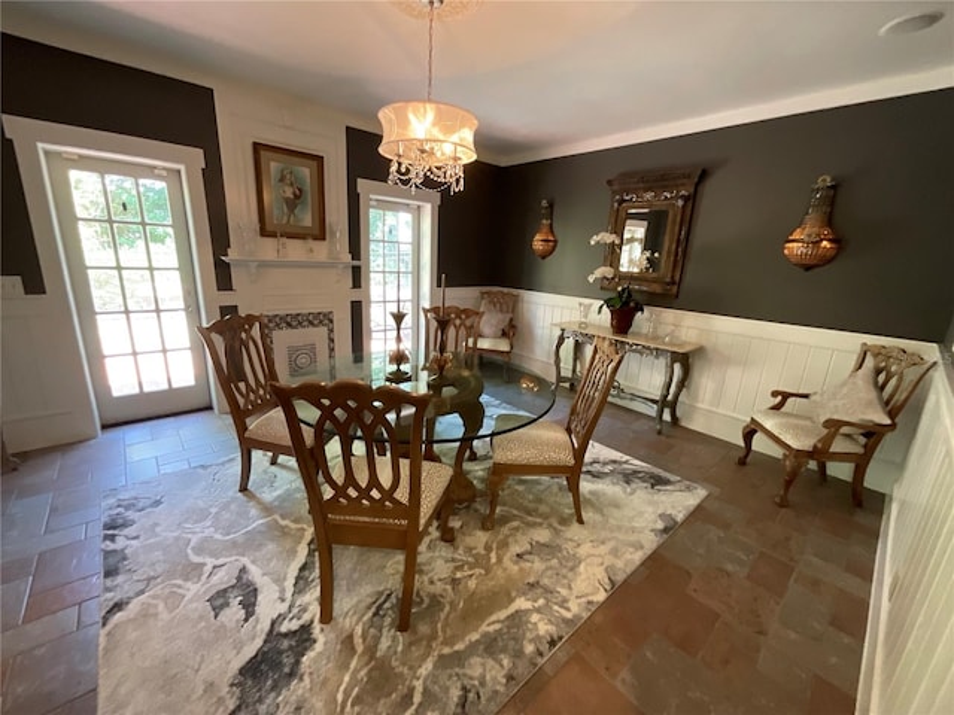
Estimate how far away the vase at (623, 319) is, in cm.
336.5
